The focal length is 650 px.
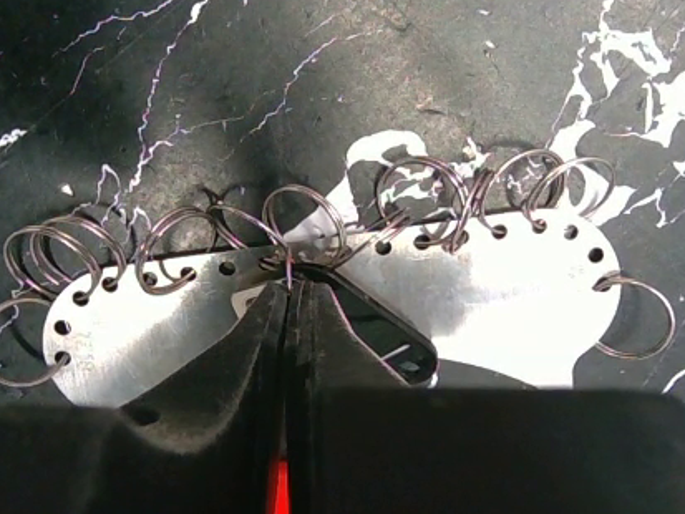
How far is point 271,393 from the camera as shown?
10.5cm

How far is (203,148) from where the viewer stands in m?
0.16

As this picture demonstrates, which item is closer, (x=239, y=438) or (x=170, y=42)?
(x=239, y=438)

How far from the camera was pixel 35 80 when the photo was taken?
154 mm

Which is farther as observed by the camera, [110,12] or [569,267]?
[569,267]

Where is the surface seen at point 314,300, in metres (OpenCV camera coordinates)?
(-0.005, 0.008, 0.126)

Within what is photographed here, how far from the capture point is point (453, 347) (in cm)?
17.7

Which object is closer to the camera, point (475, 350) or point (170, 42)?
point (170, 42)

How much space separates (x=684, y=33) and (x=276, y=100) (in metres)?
0.10

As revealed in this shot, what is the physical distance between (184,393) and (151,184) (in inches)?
3.61

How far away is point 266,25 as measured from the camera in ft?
0.51

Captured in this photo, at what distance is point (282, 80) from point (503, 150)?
0.06m

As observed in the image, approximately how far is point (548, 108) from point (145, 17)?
0.333ft

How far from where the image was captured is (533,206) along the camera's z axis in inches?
6.64

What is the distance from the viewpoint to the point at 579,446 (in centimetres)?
3.4

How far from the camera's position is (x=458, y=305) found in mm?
173

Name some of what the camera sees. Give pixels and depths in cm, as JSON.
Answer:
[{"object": "tiny dark flat key", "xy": [375, 322], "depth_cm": 17.2}]

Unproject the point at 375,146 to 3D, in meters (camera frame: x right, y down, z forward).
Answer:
(0.008, -0.028, 0.163)
